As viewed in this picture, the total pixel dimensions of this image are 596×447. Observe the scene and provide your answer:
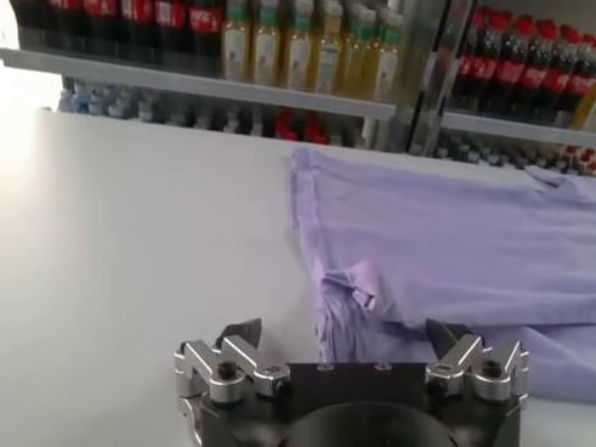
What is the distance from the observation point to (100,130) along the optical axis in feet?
1.419

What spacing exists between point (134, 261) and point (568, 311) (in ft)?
1.011

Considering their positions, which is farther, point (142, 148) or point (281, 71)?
point (281, 71)

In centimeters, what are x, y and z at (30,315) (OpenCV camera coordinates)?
(-14.5, 5.0, 22.4)

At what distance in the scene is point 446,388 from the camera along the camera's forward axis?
16.2 centimetres

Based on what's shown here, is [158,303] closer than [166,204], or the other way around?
[158,303]

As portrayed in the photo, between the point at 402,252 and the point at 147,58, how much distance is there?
0.833m

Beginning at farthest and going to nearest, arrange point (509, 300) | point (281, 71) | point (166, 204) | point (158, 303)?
point (281, 71), point (166, 204), point (509, 300), point (158, 303)

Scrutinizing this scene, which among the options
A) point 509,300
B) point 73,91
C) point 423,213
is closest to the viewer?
point 509,300

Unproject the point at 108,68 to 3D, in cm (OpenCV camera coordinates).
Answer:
(-41.2, -33.7, 90.0)

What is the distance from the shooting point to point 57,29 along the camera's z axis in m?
0.888

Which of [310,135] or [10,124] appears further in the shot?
[310,135]

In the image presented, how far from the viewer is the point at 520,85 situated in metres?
1.018

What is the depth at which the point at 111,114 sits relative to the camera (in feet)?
3.369

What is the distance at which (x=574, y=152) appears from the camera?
1.285 m

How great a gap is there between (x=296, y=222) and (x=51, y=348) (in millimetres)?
190

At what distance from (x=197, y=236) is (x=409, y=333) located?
168 millimetres

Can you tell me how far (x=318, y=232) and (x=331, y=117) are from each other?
941 mm

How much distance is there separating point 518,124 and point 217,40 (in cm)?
78.9

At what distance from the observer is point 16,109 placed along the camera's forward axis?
1.453 ft

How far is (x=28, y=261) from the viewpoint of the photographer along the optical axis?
0.258m

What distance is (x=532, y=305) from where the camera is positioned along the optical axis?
0.275 metres

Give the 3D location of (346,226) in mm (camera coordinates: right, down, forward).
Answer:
(42, 3, 341)
